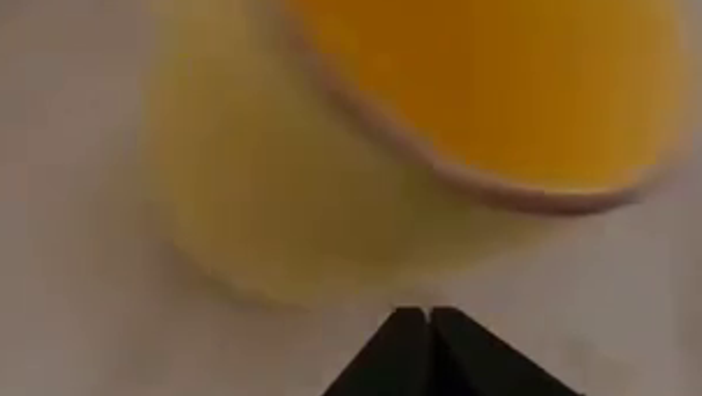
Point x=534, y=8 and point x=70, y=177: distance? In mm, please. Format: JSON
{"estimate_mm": 109}

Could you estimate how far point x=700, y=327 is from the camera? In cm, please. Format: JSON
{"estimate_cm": 25.9}

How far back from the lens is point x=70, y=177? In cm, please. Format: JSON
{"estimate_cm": 17.5}

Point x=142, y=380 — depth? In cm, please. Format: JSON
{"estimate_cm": 16.6}

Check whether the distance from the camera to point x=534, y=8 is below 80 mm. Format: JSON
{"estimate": false}

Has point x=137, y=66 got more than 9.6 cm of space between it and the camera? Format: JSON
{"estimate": true}

